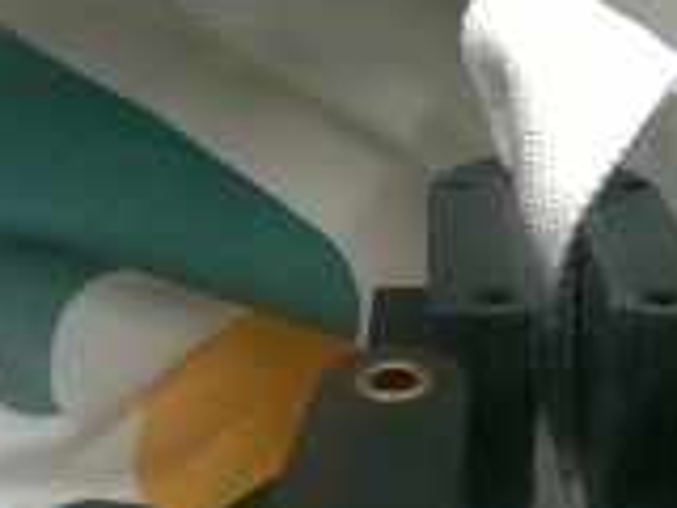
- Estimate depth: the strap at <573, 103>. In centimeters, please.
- Estimated at 10cm.
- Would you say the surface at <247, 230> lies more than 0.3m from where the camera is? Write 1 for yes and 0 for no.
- 0
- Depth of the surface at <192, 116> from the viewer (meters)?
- 0.17m, roughly.
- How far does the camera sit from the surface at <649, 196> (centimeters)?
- The camera is 10cm from the surface at <649, 196>.
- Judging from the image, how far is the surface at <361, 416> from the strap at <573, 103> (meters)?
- The distance is about 0.05m.
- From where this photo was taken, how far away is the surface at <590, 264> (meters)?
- Its depth is about 0.09m.
